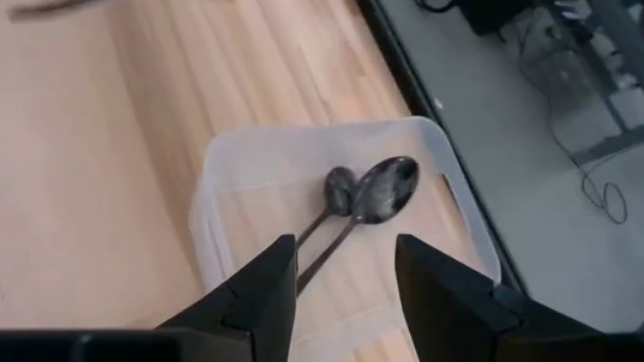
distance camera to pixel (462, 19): 2.3 m
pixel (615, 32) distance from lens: 2.0 m
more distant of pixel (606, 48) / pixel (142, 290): pixel (606, 48)
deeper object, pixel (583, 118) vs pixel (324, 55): pixel (583, 118)
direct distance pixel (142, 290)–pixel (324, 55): 0.3 m
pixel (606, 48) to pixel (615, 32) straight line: 0.5 m
